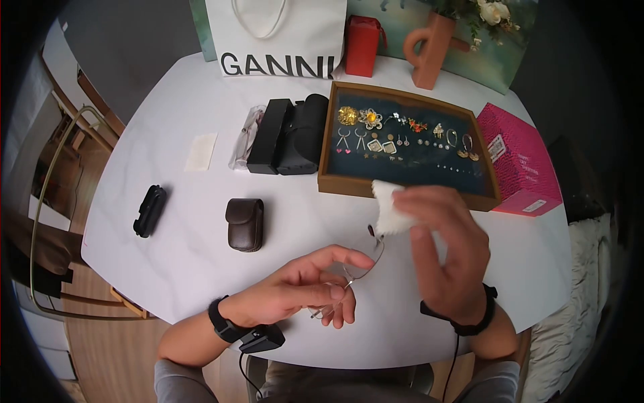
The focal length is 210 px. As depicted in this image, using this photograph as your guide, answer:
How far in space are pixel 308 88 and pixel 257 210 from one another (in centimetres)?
33.6

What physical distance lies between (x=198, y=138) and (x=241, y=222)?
10.27 inches

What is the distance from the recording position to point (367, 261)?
20.3 centimetres

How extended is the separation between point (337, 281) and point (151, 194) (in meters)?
0.408

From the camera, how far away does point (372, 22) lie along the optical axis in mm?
376

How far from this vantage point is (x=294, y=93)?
0.442 m

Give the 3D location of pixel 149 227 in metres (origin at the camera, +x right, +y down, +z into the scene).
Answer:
(-0.340, 0.058, 0.314)

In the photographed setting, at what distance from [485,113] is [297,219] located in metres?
0.469

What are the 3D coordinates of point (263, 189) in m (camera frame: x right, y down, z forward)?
(-0.091, -0.017, 0.350)

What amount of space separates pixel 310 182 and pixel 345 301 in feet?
0.709

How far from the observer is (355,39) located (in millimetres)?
391

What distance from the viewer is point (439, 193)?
0.485 ft

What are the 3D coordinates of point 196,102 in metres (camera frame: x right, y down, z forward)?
(-0.341, -0.274, 0.468)

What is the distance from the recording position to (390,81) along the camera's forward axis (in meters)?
0.470

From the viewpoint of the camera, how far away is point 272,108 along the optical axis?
38.7cm

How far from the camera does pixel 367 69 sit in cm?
45.8

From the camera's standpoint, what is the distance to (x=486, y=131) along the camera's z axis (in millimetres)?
320
